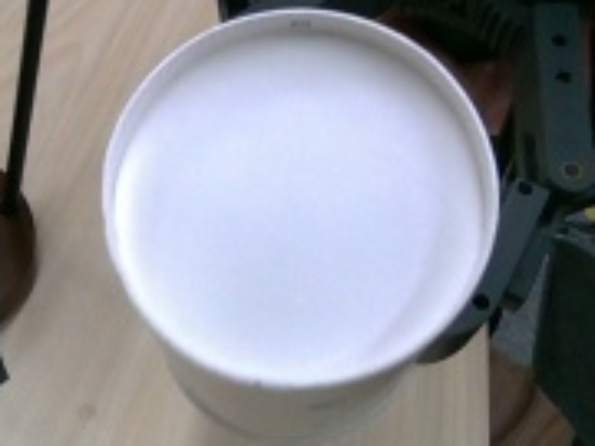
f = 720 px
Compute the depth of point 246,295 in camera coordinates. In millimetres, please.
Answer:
95 mm
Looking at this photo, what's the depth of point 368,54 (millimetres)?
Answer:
102 mm
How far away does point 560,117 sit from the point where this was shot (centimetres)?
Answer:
16.3 cm
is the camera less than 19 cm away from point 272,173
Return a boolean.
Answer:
true
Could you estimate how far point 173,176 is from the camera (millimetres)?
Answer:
100 mm
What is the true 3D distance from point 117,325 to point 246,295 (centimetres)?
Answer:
18.9 cm
